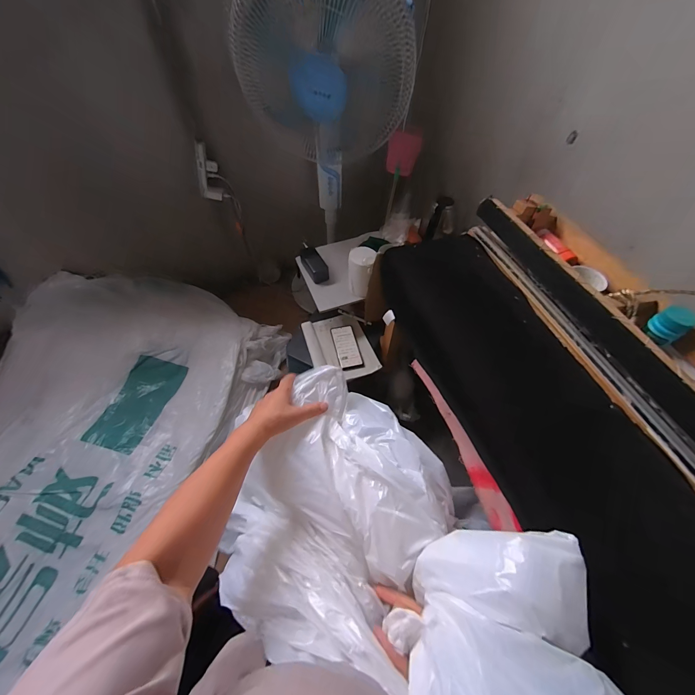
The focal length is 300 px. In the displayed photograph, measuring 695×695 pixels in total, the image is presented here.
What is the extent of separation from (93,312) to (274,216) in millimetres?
864

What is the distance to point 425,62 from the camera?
105.1cm

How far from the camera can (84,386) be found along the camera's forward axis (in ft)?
3.659

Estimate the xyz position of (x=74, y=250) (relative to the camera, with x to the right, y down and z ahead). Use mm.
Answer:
(-1071, -381, 1194)

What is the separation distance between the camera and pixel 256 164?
1.274 metres

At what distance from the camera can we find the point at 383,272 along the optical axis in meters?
0.747

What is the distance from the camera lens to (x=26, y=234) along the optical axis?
1097mm

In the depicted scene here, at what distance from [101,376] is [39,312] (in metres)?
0.371

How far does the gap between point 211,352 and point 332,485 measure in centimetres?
92.8

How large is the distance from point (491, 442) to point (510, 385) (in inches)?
4.35

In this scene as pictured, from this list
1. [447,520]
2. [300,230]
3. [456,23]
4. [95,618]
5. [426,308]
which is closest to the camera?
[95,618]

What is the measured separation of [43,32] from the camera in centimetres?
63.9

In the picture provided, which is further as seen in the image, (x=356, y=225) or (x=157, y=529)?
(x=356, y=225)

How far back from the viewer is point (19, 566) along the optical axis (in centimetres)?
83.4

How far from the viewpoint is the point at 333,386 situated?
21.51 inches

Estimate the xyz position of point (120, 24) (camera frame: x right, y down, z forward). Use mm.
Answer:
(-601, -855, 808)

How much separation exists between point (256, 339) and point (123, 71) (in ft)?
2.859

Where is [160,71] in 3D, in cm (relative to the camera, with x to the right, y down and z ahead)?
(-56.7, -83.7, 92.2)

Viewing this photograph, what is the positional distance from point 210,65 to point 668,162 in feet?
4.265

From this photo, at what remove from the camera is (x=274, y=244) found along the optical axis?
1491mm

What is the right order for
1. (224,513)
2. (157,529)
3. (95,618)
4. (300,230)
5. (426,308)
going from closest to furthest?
(95,618) < (157,529) < (224,513) < (426,308) < (300,230)

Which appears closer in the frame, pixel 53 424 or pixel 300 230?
pixel 53 424

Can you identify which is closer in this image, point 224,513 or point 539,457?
point 224,513
